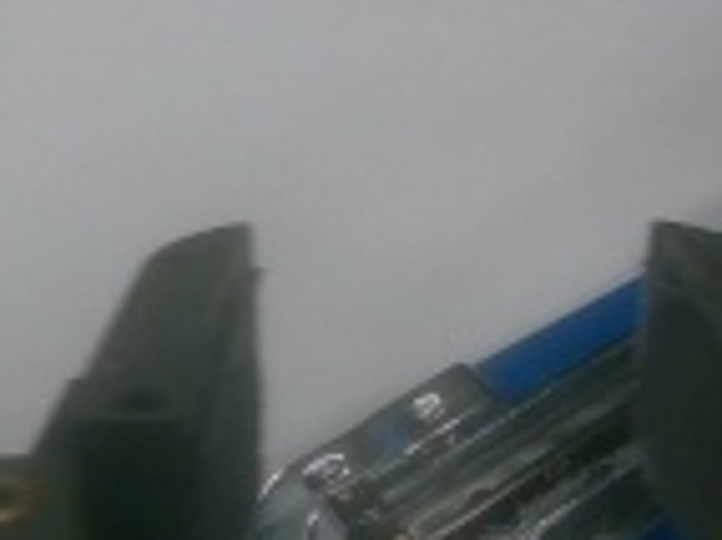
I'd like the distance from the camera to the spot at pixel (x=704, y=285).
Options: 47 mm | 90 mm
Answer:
90 mm
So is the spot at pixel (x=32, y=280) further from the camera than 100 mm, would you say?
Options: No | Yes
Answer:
Yes
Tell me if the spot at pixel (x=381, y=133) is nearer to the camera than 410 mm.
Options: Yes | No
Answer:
Yes
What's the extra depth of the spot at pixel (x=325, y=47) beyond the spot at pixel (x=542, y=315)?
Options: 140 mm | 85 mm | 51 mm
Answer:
51 mm
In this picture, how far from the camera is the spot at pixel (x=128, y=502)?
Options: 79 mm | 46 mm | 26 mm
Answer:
79 mm
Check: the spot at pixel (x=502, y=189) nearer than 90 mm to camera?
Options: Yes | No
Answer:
No
